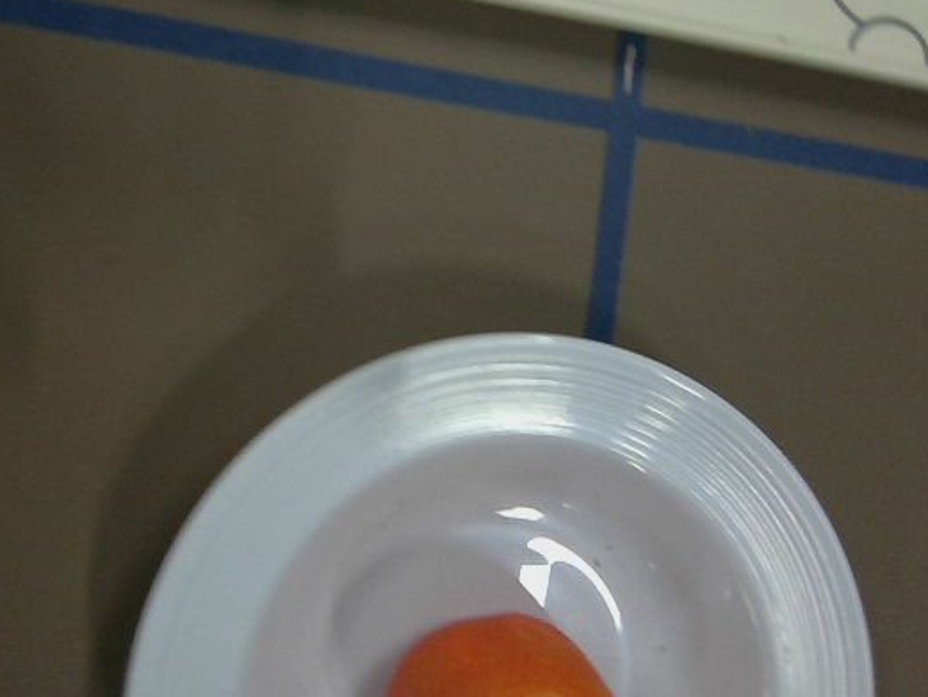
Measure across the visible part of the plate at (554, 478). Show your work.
Actual size ≈ 17.3 cm
Opposite edges: (191, 516), (823, 516)
Size in the image = 823 - 191 = 632 px
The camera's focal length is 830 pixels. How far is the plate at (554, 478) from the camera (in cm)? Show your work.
Distance = focal length · actual size / size in the image = 830 · 17.3 / 632 = 22.7 cm
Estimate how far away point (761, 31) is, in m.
0.254
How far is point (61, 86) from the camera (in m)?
0.228
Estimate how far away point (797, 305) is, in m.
0.262
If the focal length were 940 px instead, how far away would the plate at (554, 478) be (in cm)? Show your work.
Distance = focal length · actual size / size in the image = 940 · 17.3 / 632 = 25.7 cm
